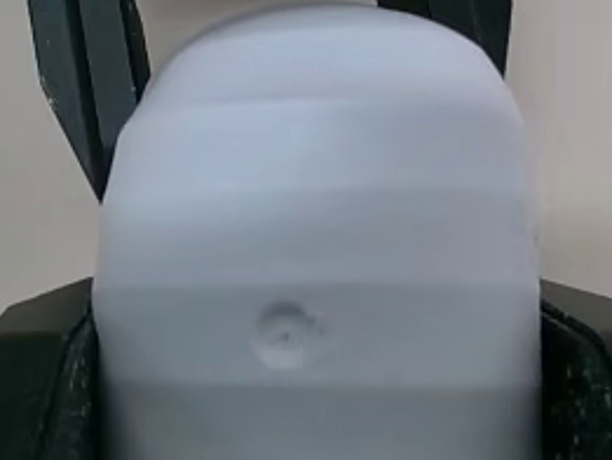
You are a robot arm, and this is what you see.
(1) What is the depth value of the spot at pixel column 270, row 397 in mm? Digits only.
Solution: 77
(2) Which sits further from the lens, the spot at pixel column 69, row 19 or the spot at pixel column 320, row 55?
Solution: spot at pixel column 69, row 19
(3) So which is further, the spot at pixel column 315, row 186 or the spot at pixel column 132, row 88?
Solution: spot at pixel column 132, row 88
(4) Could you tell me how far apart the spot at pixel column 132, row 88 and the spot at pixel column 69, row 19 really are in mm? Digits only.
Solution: 14
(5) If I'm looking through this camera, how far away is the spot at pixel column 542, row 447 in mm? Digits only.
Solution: 84
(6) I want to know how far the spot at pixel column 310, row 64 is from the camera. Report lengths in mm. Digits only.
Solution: 85
